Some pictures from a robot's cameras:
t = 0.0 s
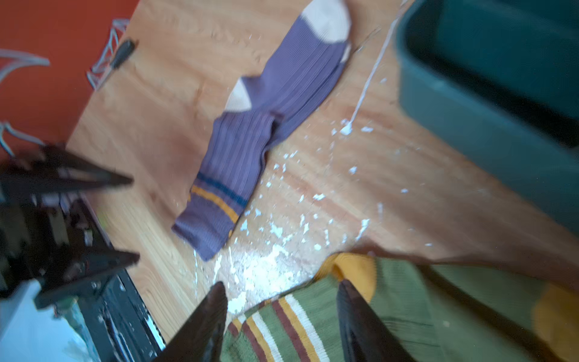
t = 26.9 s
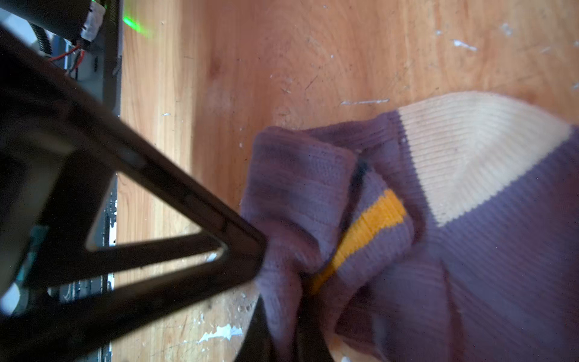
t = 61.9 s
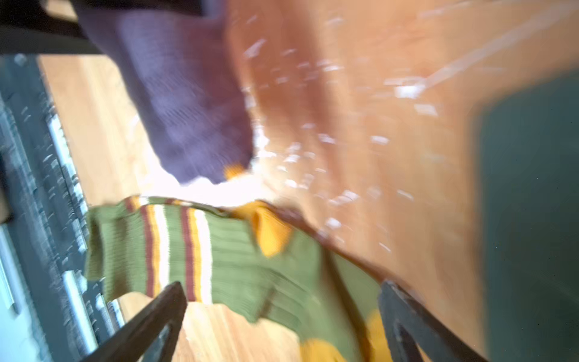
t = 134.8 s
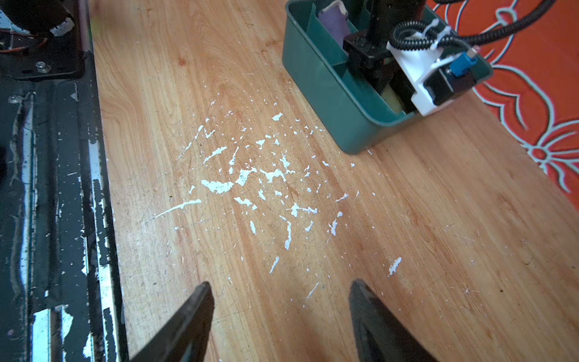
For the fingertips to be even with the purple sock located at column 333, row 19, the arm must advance 35.2 cm.
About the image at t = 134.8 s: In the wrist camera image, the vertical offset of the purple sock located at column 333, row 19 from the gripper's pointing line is 15.4 cm up.
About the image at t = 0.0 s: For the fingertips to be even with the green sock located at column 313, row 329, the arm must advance 5.0 cm.
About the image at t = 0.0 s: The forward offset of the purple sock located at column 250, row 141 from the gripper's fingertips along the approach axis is 18.7 cm.
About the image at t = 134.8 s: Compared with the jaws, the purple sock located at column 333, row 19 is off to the right.
